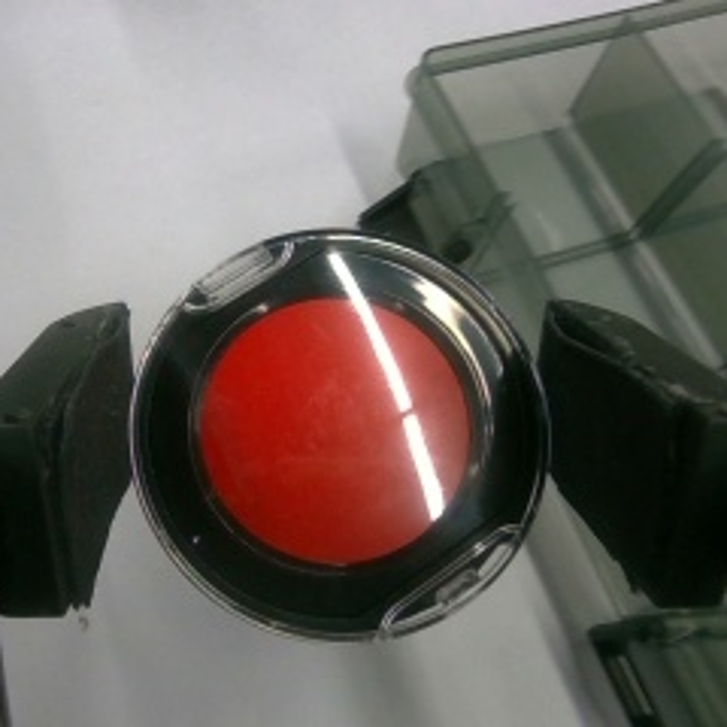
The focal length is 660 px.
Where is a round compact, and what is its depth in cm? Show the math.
Pixel: (337, 413)
Edge pixels: (150, 343), (521, 528)
Size in the image = sqrt((521 - 150)**2 + (528 - 343)**2) = 415 px
Actual size ~ 5.3 cm
Distance from the camera = focal length * actual size / size in the image = 660 * 5.3 / 415 = 8.4 cm
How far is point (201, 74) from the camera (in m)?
0.219
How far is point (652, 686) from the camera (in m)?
0.132
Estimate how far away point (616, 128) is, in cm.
19.7
